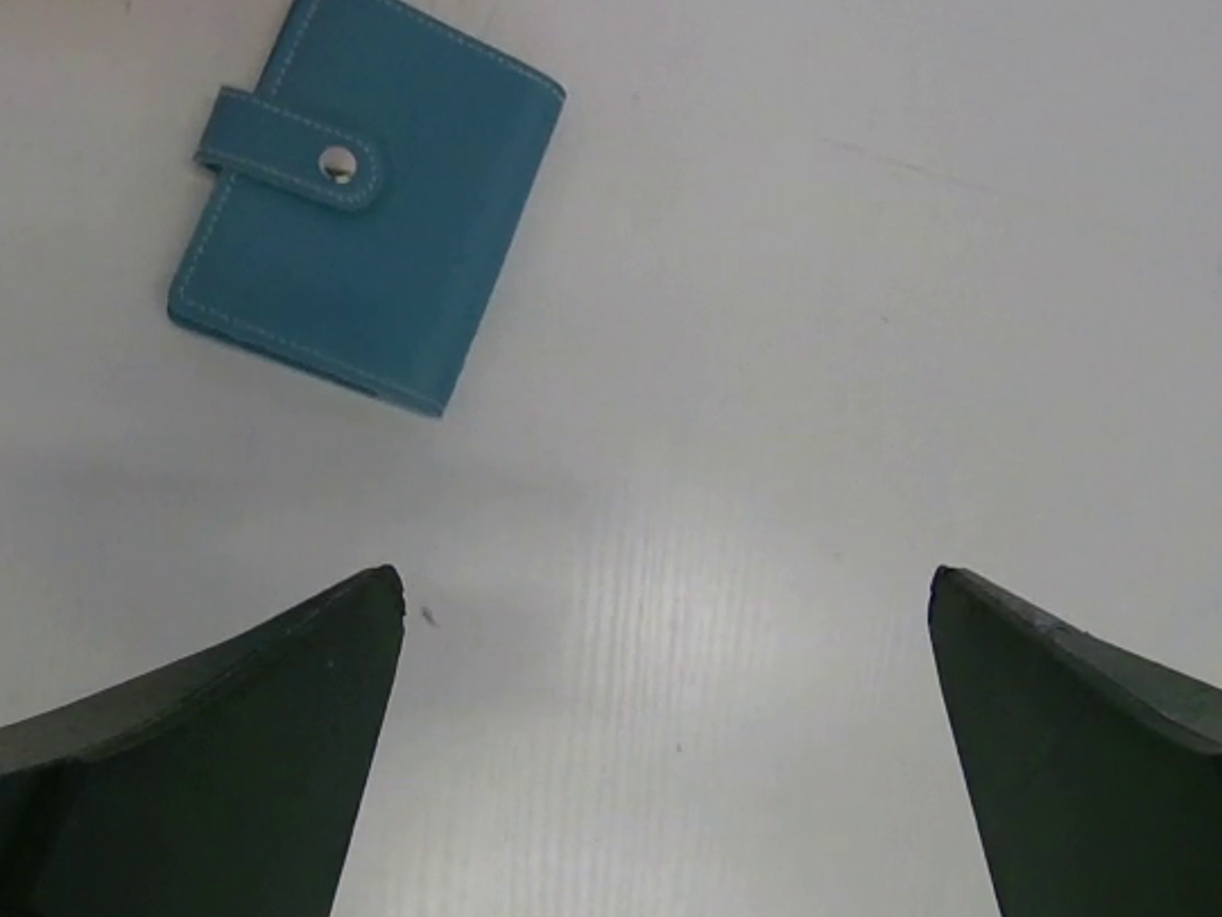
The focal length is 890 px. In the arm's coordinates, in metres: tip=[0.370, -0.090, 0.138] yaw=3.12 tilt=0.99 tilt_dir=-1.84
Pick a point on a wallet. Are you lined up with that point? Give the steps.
Wallet: at (379, 159)
Where the gripper would land if lowered vertically: (529, 573)
Error right in the picture ≈ -0.046 m
Error up in the picture ≈ 0.114 m
Picture right, in the arm's axes = (cos(yaw), sin(yaw)) = (cos(3.12), sin(3.12)) = (-1.000, 0.022)
Picture up, in the arm's axes = (-sin(yaw), cos(yaw)) = (-0.022, -1.000)
Move = error right · picture right + error up · picture up = -0.046 · (-1.000, 0.022) + 0.114 · (-0.022, -1.000) = (0.043, -0.115) m
Target = tip + move = (0.370, -0.090) + (0.043, -0.115) = (0.413, -0.205) m
Length of the move = √(0.043² + (-0.115)²) = 0.123 m
Lined up (within 0.02 m)? 0.123 ≥ 0.02, so no
